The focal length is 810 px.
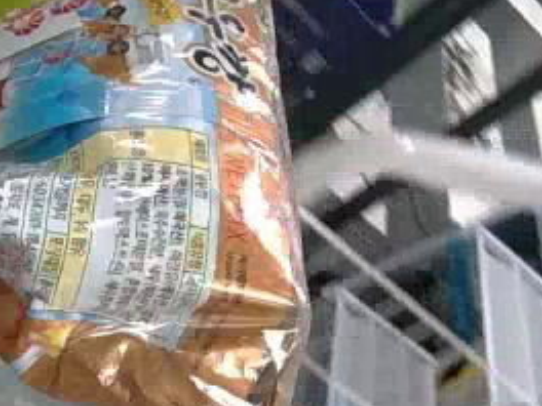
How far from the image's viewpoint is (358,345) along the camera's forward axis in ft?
6.699

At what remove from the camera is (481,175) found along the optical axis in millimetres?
347

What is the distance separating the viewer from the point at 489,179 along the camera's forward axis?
0.348 metres

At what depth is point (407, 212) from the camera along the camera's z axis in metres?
2.771

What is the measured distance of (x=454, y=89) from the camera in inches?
145.17

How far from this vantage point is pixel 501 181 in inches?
13.68

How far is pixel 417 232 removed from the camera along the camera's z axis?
2.720 meters

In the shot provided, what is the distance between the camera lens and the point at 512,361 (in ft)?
5.485

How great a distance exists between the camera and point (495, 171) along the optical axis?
34.8 centimetres
